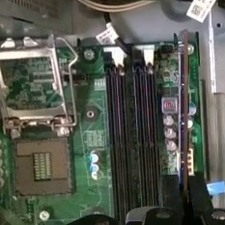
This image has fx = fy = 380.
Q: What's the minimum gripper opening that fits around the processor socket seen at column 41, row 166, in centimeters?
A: 4.0
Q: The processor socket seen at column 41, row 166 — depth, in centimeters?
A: 28.0
